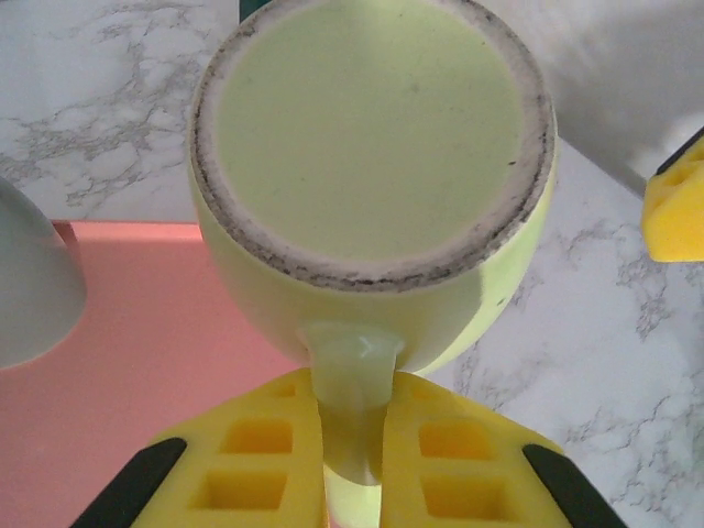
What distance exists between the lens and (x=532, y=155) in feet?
0.205

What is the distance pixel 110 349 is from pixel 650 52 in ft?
1.930

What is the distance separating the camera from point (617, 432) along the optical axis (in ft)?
1.077

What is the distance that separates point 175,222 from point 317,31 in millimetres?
250

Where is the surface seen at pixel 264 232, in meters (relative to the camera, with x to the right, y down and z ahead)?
(-0.012, -0.004, 0.062)

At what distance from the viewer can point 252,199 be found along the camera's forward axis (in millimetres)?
63

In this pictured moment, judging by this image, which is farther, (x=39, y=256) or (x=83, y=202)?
(x=83, y=202)

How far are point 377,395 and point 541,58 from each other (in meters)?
0.589

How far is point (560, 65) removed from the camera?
0.527 metres

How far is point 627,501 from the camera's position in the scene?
30.3 cm

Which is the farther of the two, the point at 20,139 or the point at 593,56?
the point at 593,56

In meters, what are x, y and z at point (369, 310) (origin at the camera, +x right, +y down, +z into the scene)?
(0.003, 0.007, 0.063)

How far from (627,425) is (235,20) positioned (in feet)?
1.681

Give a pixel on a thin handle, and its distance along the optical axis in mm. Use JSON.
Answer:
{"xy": [350, 373], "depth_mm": 70}

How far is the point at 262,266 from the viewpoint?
62 mm

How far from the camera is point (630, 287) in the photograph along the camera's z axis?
1.353ft

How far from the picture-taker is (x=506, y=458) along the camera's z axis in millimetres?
60

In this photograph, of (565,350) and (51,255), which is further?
(565,350)
